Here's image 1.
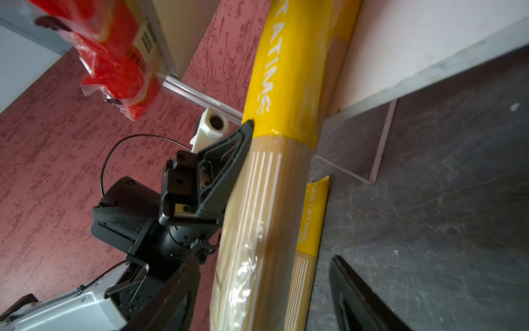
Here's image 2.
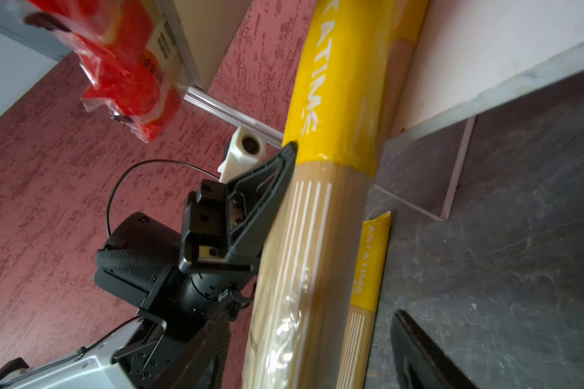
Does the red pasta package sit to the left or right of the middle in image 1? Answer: Left.
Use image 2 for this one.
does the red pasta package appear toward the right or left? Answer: Left.
